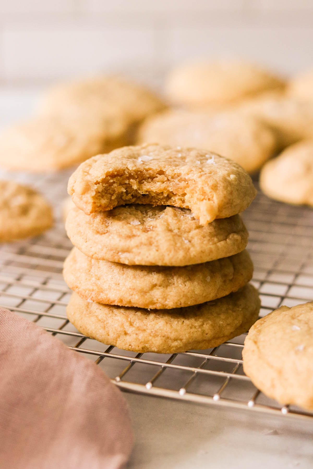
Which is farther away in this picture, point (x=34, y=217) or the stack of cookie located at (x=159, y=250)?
point (x=34, y=217)
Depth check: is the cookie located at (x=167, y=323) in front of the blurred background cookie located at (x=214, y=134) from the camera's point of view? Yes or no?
yes
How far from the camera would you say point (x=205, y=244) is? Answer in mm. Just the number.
323
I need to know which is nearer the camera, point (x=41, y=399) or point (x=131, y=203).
point (x=41, y=399)
